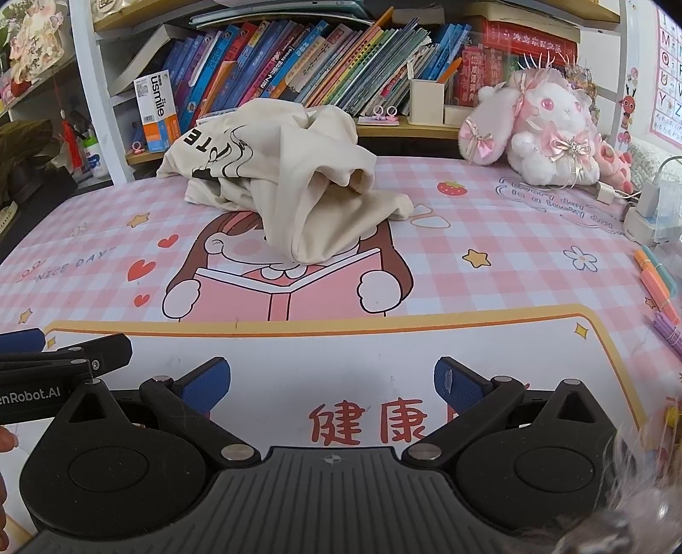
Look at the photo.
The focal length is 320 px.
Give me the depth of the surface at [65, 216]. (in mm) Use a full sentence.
The distance between the lens and the surface at [65, 216] is 425 mm.

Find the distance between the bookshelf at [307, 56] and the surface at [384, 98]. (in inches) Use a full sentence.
The 3D distance between the bookshelf at [307, 56] and the surface at [384, 98] comes to 5.7 in.

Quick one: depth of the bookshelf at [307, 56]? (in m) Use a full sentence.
The bookshelf at [307, 56] appears at a camera distance of 0.416 m.

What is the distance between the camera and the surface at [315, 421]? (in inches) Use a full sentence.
Measured from the camera, the surface at [315, 421] is 6.3 in away.

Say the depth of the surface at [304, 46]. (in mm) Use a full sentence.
From the viewpoint of this photo, the surface at [304, 46] is 399 mm away.

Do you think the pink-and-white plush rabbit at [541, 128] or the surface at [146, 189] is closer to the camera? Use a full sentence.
Of the pink-and-white plush rabbit at [541, 128] and the surface at [146, 189], nearest the camera position is the pink-and-white plush rabbit at [541, 128].

